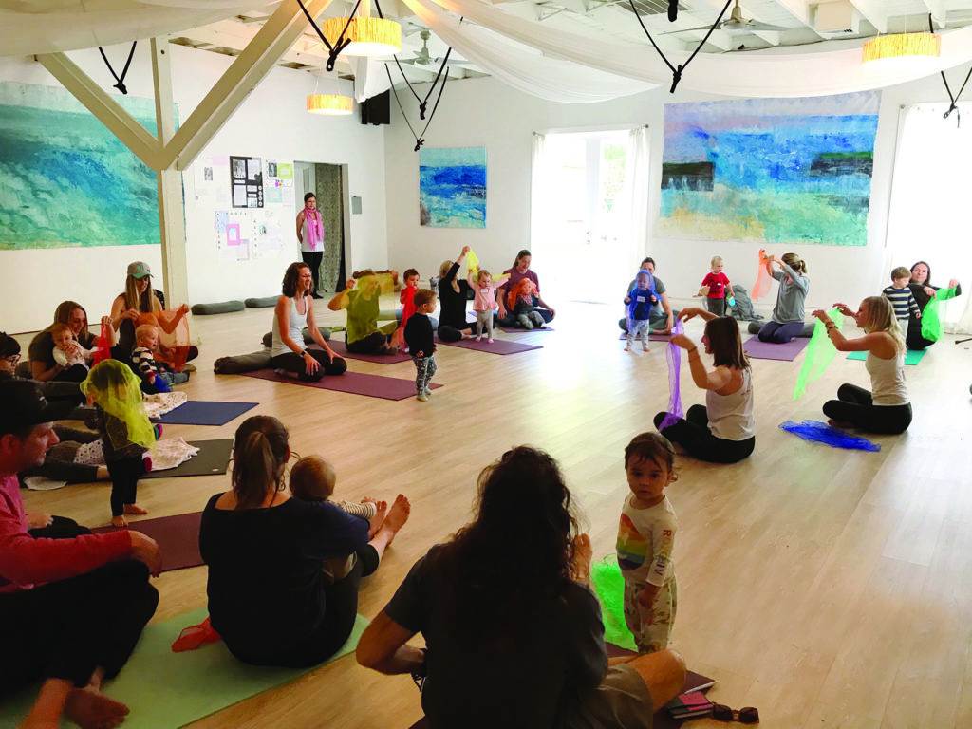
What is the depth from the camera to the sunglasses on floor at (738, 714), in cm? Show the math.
Edges: (711, 712), (759, 717)
Real size across the line of sight ≈ 14.0 cm
Size in pixels = √((759 − 711)² + (717 − 712)²) = 48 px
Focal length ≈ 770 px
Depth = focal length × real size / size in pixels = 770 × 14.0 / 48 = 224.6 cm
